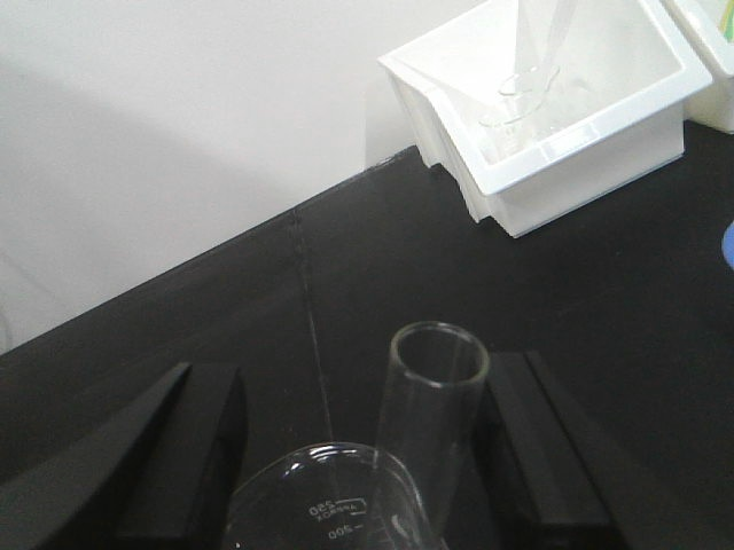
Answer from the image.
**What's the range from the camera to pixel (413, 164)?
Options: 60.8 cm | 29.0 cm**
60.8 cm

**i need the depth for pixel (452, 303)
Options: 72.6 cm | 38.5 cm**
38.5 cm

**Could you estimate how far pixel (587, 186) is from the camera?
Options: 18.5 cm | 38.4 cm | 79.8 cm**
38.4 cm

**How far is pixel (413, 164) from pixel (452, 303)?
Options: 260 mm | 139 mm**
260 mm

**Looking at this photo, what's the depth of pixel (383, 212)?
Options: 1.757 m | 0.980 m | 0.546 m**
0.546 m

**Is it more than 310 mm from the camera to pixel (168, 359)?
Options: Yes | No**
Yes

